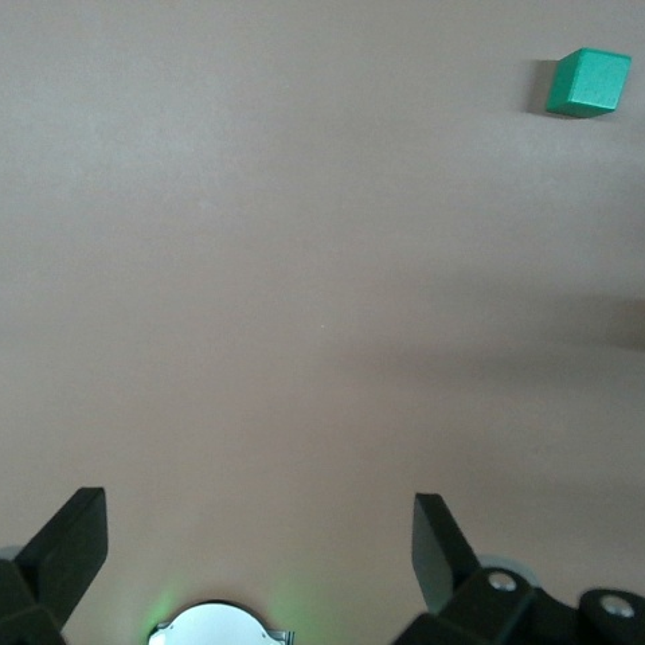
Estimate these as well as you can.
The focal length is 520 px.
(1) Hit the green cube located at (589, 81) from its right side, as seen in the image: would it move toward the picture's middle?
Solution: yes
(2) Would cropping away the right half of the photo leave the green cube located at (589, 81) in it?
Solution: no
